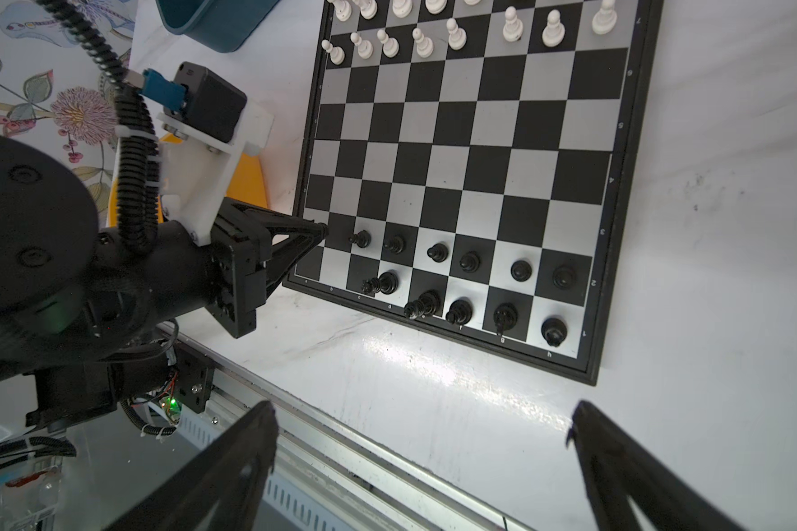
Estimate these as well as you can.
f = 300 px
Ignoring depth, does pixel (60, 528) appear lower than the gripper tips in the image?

yes

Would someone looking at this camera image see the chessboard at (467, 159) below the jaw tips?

no

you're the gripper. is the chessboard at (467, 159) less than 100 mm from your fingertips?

no

